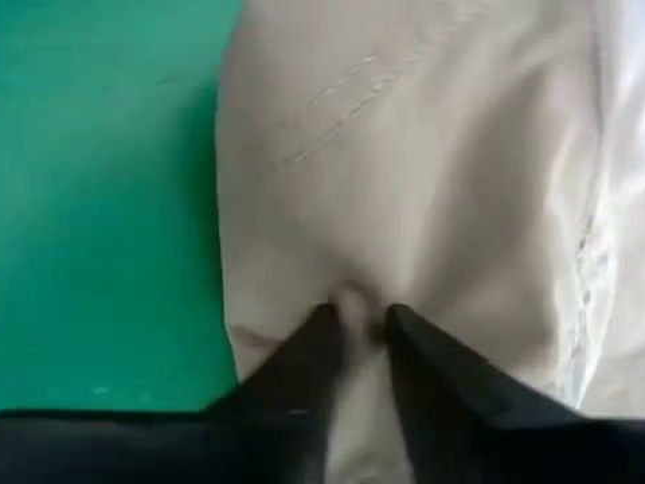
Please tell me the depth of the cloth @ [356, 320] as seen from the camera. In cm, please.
11.0 centimeters
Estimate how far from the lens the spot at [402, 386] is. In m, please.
0.086 meters
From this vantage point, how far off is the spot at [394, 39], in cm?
12.4 centimeters
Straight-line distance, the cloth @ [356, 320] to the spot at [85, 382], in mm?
69 millimeters
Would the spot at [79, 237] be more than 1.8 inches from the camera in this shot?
Yes
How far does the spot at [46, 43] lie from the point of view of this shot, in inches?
3.8 inches
